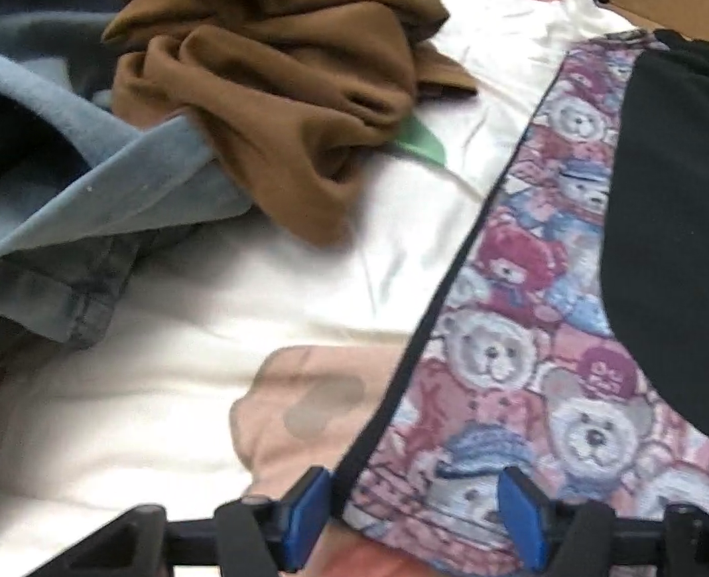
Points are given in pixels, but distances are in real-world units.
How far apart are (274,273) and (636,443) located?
0.17 meters

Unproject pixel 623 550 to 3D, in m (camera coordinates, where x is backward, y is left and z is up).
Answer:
(-0.079, -0.054, -0.052)

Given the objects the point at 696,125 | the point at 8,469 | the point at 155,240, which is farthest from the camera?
the point at 696,125

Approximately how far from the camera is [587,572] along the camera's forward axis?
0.205ft

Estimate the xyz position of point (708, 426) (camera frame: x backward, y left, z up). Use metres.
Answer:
(-0.162, -0.148, -0.053)

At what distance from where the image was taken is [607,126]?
28.1cm

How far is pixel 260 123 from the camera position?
0.19 meters

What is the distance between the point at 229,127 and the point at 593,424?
193 mm

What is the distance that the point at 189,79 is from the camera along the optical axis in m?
0.19

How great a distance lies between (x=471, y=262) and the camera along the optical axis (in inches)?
8.61

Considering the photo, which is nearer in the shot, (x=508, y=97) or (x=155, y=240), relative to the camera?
(x=155, y=240)

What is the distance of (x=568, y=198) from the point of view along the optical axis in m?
0.24

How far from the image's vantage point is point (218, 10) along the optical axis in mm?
219

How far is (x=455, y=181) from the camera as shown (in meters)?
0.25

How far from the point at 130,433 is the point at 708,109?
43.1 cm

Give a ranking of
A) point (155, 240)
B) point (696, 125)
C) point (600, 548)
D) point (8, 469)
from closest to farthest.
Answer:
1. point (600, 548)
2. point (8, 469)
3. point (155, 240)
4. point (696, 125)

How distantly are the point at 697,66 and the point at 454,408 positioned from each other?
0.40m

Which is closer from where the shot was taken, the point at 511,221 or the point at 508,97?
the point at 511,221

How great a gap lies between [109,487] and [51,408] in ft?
0.18

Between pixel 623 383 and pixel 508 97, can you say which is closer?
pixel 623 383

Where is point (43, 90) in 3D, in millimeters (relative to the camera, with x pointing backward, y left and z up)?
(-153, 121, 81)

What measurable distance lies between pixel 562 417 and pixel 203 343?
0.15 metres

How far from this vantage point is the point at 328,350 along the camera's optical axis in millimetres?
198
